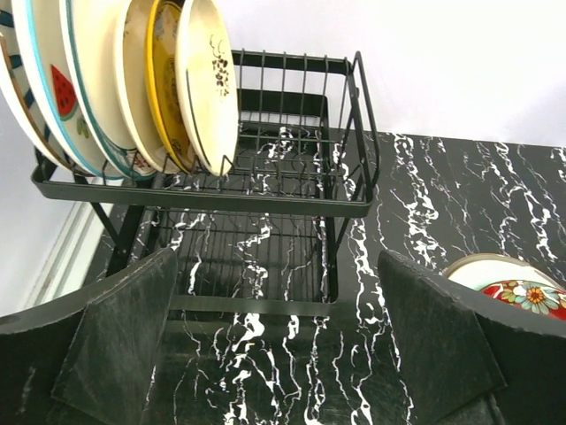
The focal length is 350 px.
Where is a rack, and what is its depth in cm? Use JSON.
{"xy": [303, 168], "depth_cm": 62.5}
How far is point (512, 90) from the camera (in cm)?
62.3
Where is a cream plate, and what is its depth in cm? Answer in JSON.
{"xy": [205, 73], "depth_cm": 33.1}
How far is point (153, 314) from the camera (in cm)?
12.1
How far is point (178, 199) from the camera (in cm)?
26.6
